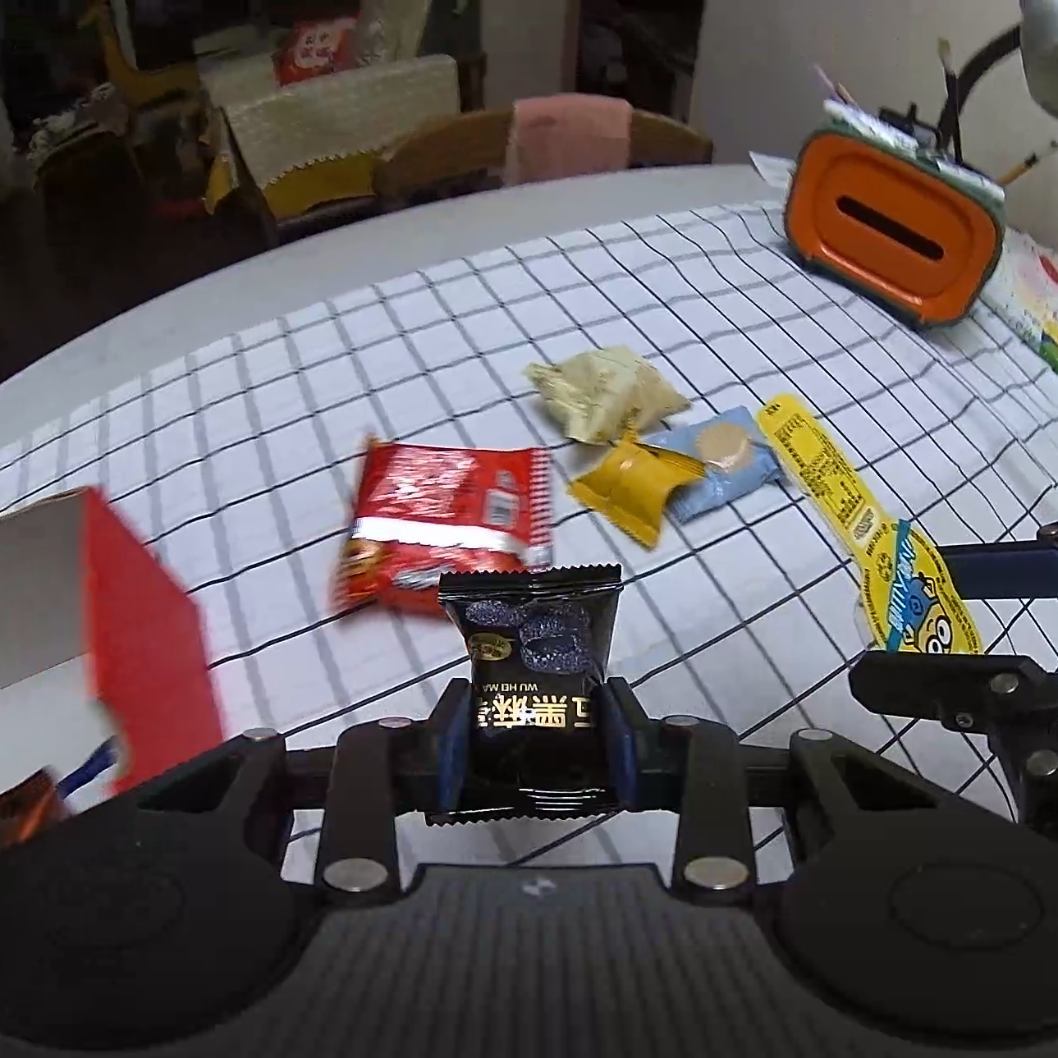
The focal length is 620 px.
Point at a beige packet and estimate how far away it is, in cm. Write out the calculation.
Pixel: (610, 394)
Endpoints: (545, 410), (669, 380)
Size in pixels = √((669 - 545)² + (410 - 380)²) = 128 px
True size ≈ 7.2 cm
Distance from the camera = focal length × true size / size in pixels = 620 × 7.2 / 128 = 34.9 cm
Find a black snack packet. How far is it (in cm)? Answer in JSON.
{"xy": [532, 657], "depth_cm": 15.0}
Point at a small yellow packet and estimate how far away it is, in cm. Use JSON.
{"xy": [634, 485], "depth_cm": 31.2}
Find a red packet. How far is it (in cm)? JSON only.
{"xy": [445, 534], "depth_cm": 28.1}
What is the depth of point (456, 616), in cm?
15.3
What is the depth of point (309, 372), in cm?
38.2
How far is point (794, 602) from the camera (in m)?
0.30
